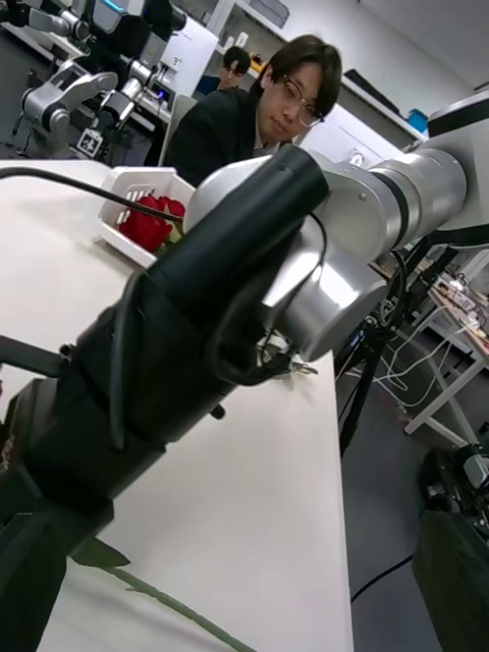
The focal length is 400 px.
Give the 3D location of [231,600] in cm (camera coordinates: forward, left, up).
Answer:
(31.4, 0.8, -21.8)

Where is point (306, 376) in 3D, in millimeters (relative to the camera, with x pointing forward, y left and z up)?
(705, -112, -88)

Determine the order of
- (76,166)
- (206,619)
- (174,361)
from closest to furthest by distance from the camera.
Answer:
1. (174,361)
2. (206,619)
3. (76,166)

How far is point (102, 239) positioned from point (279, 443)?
1.462ft

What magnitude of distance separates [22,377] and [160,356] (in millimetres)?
235

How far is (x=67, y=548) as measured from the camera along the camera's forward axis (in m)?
0.203

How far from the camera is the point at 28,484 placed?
0.191 m

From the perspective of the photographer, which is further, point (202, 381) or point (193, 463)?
point (193, 463)

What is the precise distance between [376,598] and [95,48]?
2629mm

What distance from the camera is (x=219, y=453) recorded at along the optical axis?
1.429 feet

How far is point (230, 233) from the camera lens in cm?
19.5

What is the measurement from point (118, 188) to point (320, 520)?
1.851 feet

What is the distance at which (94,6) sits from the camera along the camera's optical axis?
179.6 cm

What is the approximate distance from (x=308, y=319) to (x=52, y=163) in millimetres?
816

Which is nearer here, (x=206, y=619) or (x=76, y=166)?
(x=206, y=619)

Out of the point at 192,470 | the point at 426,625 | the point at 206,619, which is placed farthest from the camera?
the point at 426,625

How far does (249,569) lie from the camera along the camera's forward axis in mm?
344

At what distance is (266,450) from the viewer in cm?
48.5

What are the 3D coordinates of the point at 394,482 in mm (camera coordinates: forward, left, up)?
(2143, -822, -844)

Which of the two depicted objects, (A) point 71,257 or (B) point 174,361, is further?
(A) point 71,257

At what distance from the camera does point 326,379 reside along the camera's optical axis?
74.5 centimetres

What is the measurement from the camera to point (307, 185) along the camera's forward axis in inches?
7.81

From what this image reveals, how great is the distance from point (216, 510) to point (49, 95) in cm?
202.9
